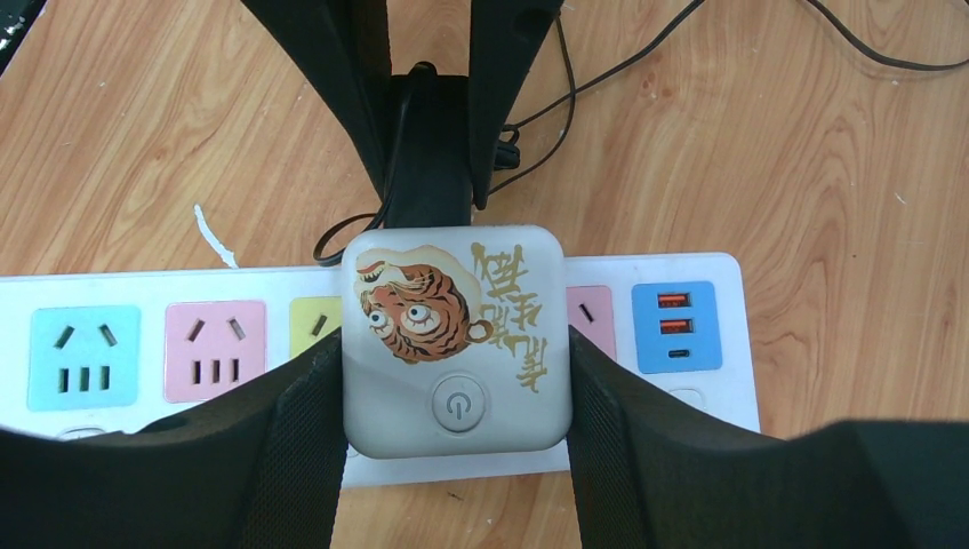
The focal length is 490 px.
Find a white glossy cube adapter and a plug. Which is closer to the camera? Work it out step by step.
White glossy cube adapter: at (455, 319), depth ≈ 12.0 cm
Plug: at (213, 331), depth ≈ 17.2 cm
Compare the depths: 12.0 < 17.2
Closer to the camera: white glossy cube adapter
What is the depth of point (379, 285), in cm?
12.1
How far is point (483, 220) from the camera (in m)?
0.22
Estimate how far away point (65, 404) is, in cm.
16.3
